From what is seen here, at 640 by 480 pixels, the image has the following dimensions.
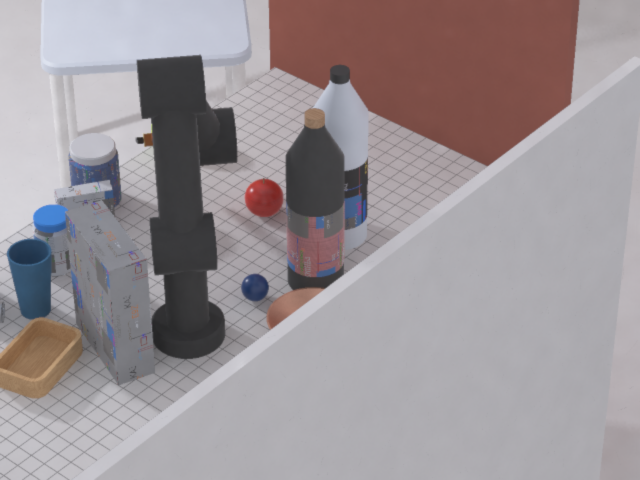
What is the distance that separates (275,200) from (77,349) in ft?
1.450

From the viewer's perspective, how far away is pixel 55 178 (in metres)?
4.674

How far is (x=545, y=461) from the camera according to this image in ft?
11.198

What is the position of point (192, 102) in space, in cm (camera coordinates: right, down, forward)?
(-17.8, -19.2, 285.4)

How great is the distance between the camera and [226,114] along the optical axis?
3041mm

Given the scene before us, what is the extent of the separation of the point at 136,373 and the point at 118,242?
0.210 meters

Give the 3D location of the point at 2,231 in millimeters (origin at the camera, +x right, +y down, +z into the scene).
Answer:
(-703, -19, 4518)

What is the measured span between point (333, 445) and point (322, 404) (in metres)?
0.095

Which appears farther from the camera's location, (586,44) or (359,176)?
(586,44)

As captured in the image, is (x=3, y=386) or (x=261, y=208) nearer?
(x=3, y=386)

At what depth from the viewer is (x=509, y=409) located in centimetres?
321.7

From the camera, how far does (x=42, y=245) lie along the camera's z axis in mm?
3070

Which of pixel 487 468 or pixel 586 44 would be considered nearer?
pixel 487 468

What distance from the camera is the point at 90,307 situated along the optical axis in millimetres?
2988

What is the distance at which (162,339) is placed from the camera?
3.012 metres

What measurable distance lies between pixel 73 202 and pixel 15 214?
4.509 feet

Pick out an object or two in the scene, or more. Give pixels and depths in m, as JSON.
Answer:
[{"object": "box", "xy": [110, 291], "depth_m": 2.869}, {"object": "cup", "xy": [31, 276], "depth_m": 3.036}]

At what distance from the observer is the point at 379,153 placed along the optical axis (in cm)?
343.6
